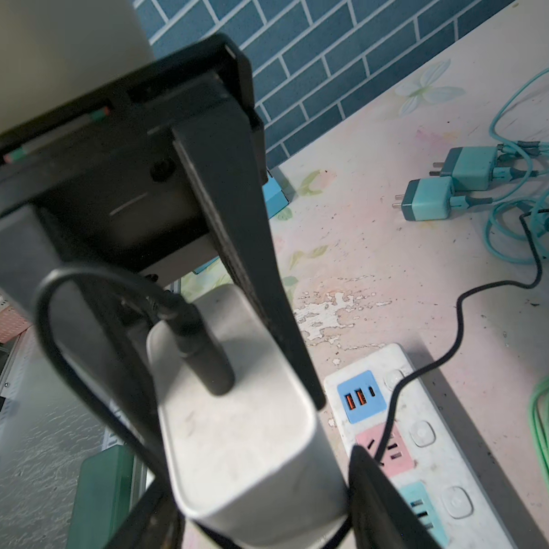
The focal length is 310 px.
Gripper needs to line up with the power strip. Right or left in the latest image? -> Right.
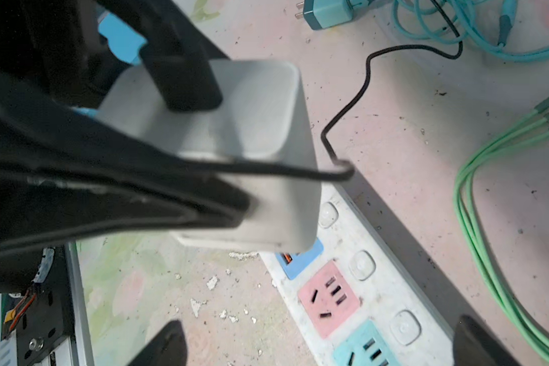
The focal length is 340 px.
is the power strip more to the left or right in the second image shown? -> Right.
